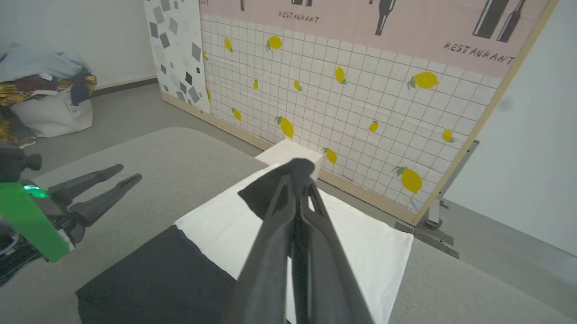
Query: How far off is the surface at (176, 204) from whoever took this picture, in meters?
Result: 0.424 m
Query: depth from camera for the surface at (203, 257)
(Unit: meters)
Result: 0.340 m
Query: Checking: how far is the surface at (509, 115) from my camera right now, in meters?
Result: 0.744 m
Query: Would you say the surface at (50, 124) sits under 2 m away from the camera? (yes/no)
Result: Yes
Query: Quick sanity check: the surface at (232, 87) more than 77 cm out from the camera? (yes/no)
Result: Yes
